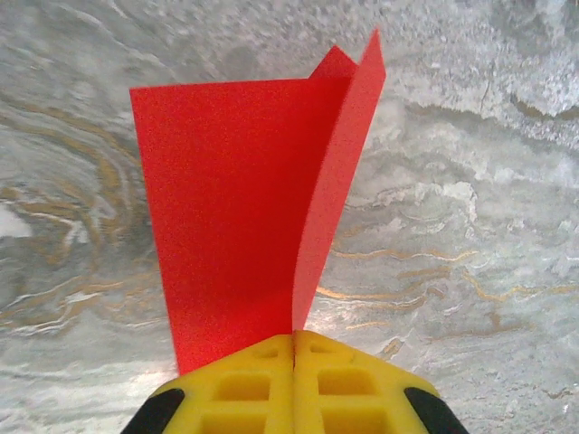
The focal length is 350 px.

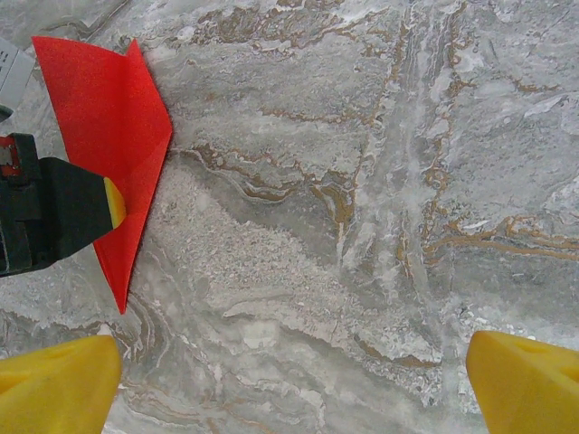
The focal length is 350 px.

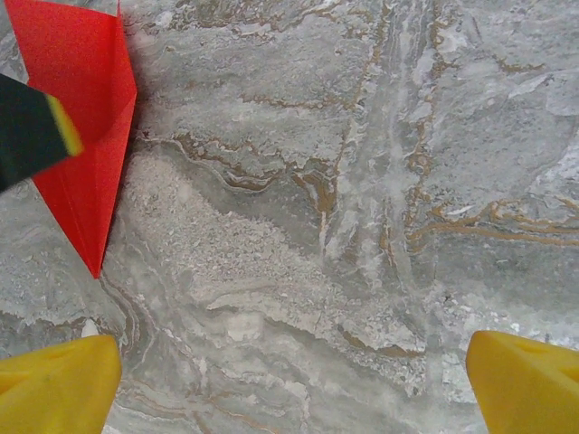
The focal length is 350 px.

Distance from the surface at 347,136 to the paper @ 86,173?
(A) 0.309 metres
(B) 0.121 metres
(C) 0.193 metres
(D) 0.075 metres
C
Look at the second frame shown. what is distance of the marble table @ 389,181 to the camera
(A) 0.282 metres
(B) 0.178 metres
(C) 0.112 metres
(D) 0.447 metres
B
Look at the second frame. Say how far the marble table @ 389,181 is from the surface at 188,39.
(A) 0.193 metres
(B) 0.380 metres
A
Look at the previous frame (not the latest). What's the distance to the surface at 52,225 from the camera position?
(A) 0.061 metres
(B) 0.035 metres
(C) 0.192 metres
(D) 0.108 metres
C
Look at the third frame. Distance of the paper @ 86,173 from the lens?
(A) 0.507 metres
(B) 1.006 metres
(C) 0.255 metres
C
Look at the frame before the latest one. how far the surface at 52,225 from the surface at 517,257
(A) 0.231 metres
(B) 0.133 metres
A
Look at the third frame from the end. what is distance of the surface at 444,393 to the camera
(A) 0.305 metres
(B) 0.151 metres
B
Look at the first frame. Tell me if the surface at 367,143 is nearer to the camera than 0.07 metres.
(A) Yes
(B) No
B
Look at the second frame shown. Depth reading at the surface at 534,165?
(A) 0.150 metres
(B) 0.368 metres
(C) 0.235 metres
A
